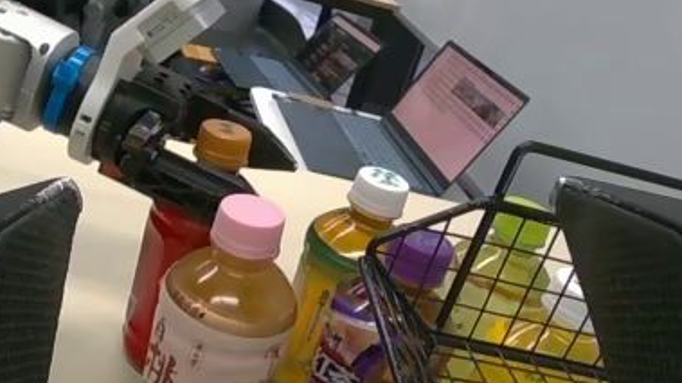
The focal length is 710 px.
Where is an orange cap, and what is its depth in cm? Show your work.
Location: (222, 141)
Opposite edges: (198, 136), (249, 153)
Apparent size = sqrt((249 - 198)**2 + (153 - 136)**2) = 54 px
Real size ~ 2.9 cm
Distance from the camera = focal length * real size / apparent size = 710 * 2.9 / 54 = 38.1 cm
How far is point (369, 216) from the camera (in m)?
0.380
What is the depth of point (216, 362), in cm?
30.5
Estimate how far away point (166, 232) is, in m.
0.374
